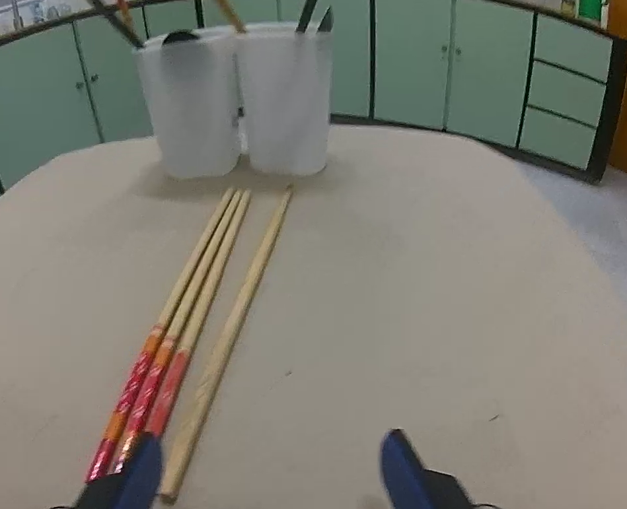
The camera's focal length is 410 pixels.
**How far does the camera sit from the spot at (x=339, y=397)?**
16.0cm

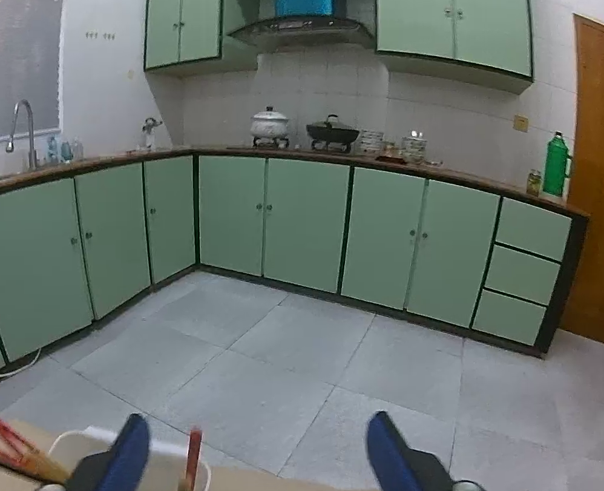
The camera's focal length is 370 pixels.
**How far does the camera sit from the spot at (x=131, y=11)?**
199.0cm

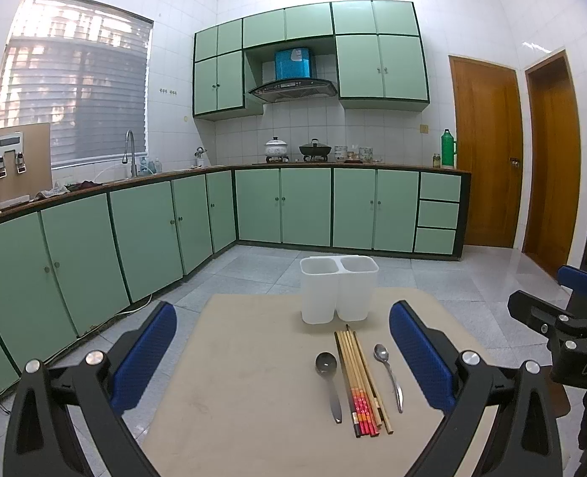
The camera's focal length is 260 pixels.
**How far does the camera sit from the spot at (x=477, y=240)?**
234.1cm

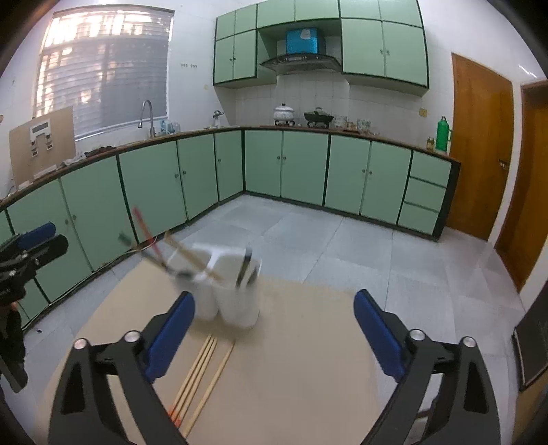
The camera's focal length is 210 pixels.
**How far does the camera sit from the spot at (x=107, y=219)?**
106.7cm

